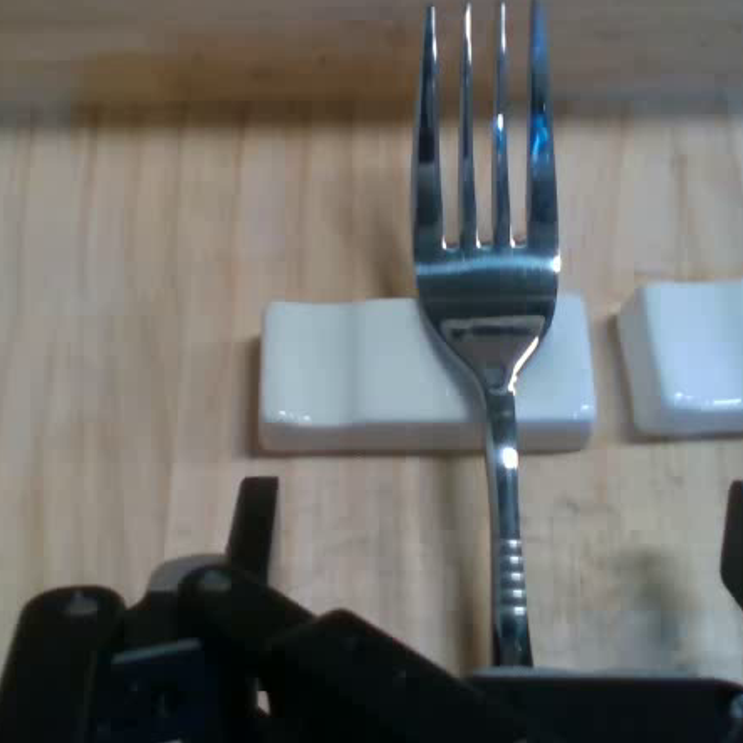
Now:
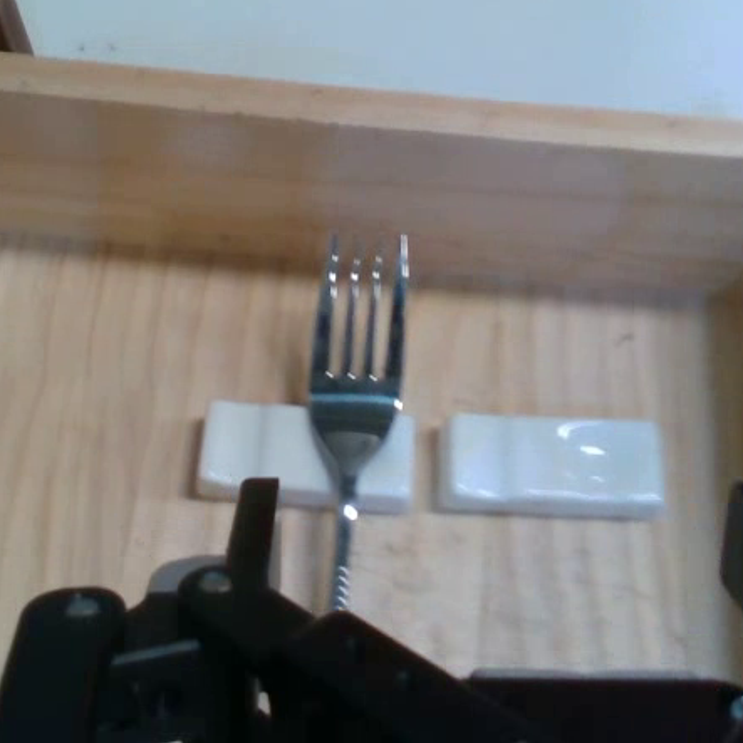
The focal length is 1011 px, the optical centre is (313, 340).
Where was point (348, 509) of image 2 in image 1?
[501, 448]
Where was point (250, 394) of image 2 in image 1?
[324, 293]
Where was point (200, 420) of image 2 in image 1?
[254, 339]
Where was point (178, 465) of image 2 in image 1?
[229, 409]
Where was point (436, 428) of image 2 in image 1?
[616, 315]
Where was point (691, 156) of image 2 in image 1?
out of view
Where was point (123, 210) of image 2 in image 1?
[108, 42]
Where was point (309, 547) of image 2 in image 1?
[442, 513]
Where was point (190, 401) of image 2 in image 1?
[236, 314]
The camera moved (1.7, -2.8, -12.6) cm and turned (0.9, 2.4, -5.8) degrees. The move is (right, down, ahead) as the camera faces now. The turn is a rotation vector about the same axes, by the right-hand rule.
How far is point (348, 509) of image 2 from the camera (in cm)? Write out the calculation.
In image 1: (501, 448)
Lens distortion: small
Without the rotation = (501, 448) rotated by (-0.9, -2.4, 5.8) degrees = (445, 480)
Shift in x = 445 - 348 = 97 px
Pixels from centre = 445 - 313 = 132 px
Depth = (focal length · move right - pixels from centre · move ahead) / shift = (1011 · 1.7 - 132 · (-12.6)) / 97 = (1718.7 - (-1663.2)) / 97 = 3381.9 / 97 = 34.9 cm
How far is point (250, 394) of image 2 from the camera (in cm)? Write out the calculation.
In image 1: (324, 293)
Lens distortion: small
Without the rotation = (324, 293) rotated by (-0.9, -2.4, 5.8) degrees = (286, 308)
Shift in y = 308 - 394 = -86 px
Pixels from centre = 308 - 340 = -32 px
Depth = (focal length · move down - pixels from centre · move ahead) / shift = (1011 · (-2.8) - (-32) · (-12.6)) / (-86) = (-2830.8 - 403.2) / (-86) = -3234 / (-86) = 37.6 cm
